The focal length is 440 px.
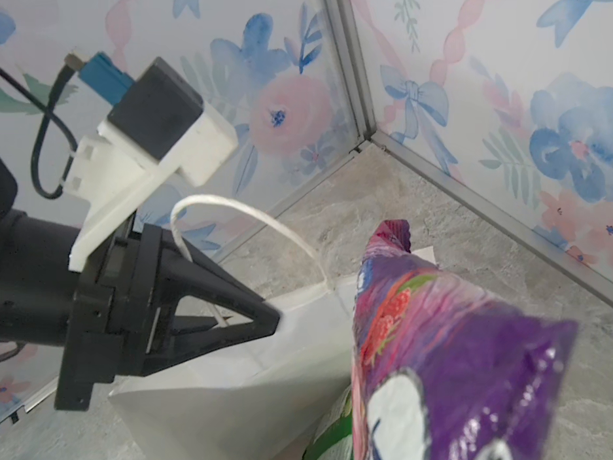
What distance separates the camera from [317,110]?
75.3 cm

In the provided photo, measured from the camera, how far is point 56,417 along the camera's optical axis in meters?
0.61

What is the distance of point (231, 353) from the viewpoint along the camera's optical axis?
29.7cm

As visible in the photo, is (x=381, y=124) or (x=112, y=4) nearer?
(x=112, y=4)

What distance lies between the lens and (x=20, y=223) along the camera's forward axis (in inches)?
9.53

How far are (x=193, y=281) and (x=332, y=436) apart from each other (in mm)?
179

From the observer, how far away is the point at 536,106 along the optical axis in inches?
18.22

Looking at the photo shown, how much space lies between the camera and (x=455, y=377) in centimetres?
6.8

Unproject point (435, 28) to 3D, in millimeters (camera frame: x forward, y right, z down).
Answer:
(541, 159, -229)

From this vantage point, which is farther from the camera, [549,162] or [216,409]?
[549,162]

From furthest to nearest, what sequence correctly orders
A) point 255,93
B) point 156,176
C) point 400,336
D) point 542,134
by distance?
1. point 255,93
2. point 542,134
3. point 156,176
4. point 400,336

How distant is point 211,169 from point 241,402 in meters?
0.18

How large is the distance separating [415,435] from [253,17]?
63.9cm

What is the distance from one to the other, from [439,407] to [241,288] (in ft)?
0.70

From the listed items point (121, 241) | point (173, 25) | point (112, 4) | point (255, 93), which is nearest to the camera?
point (121, 241)

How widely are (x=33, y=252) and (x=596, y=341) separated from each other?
0.50 meters

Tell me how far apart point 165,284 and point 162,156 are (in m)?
0.06

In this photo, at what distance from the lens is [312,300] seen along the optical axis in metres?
0.28

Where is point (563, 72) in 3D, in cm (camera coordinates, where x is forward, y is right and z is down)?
(41.2, 25.6, -14.9)

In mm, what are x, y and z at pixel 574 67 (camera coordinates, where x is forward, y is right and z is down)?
(398, 259, -149)

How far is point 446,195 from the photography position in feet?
2.08

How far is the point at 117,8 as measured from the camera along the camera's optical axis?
550mm
